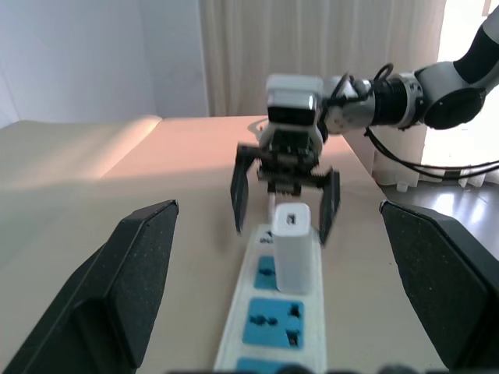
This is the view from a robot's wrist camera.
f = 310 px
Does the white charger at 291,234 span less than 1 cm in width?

no

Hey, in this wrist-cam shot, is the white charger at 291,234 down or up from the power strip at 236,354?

up

